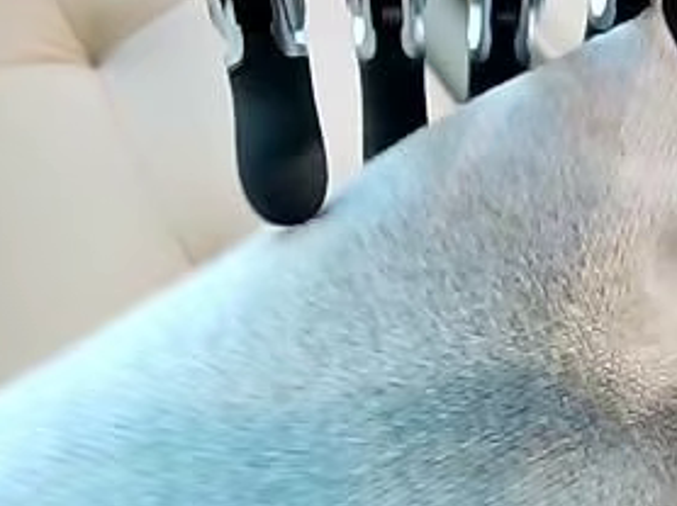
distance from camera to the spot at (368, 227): 14.3 centimetres
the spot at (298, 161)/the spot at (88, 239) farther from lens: the spot at (88, 239)
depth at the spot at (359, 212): 14.5 centimetres
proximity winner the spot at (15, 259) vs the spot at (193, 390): the spot at (193, 390)
